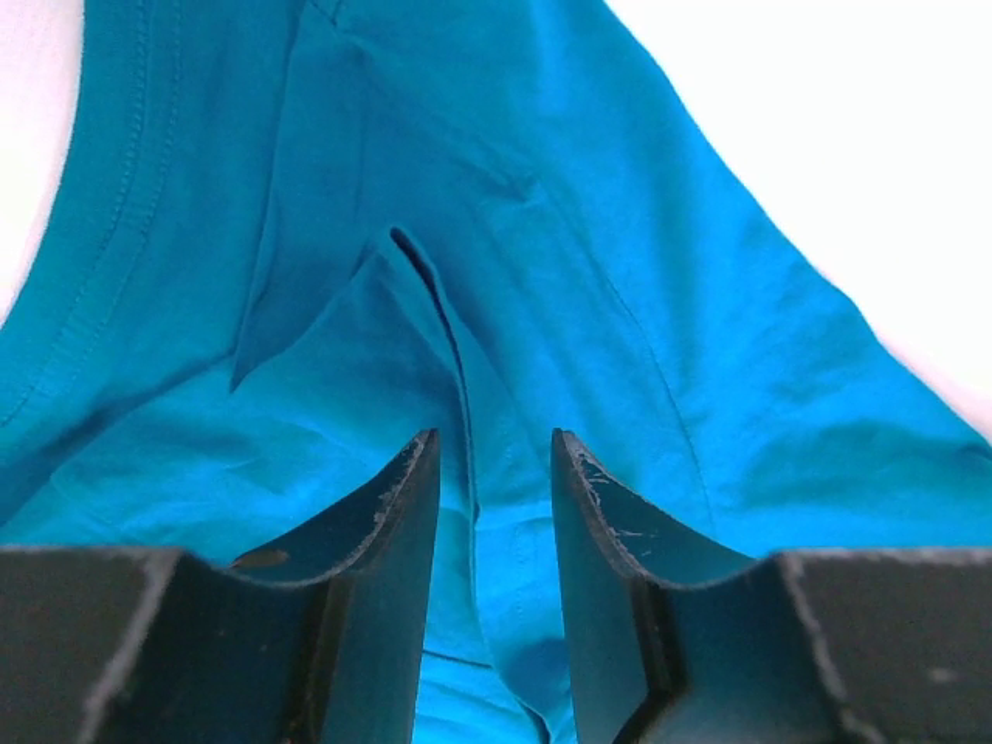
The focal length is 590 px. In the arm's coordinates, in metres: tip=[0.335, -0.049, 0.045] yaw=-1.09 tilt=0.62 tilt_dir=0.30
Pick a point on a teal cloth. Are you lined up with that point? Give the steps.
Teal cloth: pixel (349, 225)
Going straight down, the gripper lands at: (479, 422)
Offset right in the picture ≈ -0.034 m
Offset up in the picture ≈ 0.055 m
Picture right, in the arm's axes = (cos(yaw), sin(yaw)) = (cos(-1.09), sin(-1.09)) = (0.462, -0.887)
Picture up, in the arm's axes = (-sin(yaw), cos(yaw)) = (0.887, 0.462)
Move = offset right × picture right + offset up × picture up = -0.034 × (0.462, -0.887) + 0.055 × (0.887, 0.462) = (0.033, 0.056) m
Goal = tip + move = (0.335, -0.049) + (0.033, 0.056) = (0.368, 0.007) m
Distance to move = √(0.033² + 0.056²) = 0.065 m
Lined up (within 0.02 m)? 0.065 ≥ 0.02, so no
